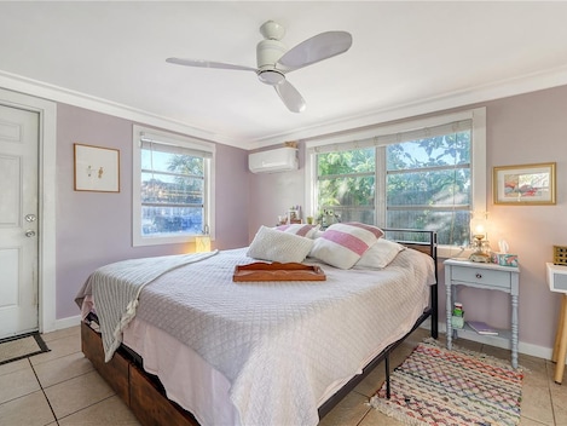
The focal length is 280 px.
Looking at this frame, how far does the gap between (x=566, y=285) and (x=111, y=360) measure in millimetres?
3161

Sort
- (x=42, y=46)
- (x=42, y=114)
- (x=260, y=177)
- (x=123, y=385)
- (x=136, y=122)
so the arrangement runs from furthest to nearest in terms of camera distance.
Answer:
1. (x=260, y=177)
2. (x=136, y=122)
3. (x=42, y=114)
4. (x=42, y=46)
5. (x=123, y=385)

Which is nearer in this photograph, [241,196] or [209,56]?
[209,56]

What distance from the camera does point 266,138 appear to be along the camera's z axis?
4.47 meters

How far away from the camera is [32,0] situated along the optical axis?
5.67ft

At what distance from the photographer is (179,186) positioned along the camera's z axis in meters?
4.05

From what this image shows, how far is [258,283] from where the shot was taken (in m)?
1.76

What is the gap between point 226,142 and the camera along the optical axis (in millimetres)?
4499

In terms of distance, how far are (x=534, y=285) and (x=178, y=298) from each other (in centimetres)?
288

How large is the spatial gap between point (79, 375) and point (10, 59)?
2.56 m

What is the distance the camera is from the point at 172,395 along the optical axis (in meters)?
1.34

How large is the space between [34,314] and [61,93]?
7.34 feet

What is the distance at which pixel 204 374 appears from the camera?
117cm

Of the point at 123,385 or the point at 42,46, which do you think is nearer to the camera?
the point at 123,385

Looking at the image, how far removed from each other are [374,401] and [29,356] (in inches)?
110

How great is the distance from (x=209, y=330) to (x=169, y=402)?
0.51m

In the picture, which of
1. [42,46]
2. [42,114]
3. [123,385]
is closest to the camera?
[123,385]

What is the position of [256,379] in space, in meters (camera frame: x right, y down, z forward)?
(-0.09, 0.59, 1.01)

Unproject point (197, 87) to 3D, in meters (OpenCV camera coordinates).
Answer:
(-0.82, -1.22, 2.79)

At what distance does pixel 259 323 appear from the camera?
1.14 meters

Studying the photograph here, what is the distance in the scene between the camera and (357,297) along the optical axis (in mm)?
1550

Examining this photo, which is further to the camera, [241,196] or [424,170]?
[241,196]

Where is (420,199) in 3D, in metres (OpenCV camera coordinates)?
(1.53, -0.15, 3.01)
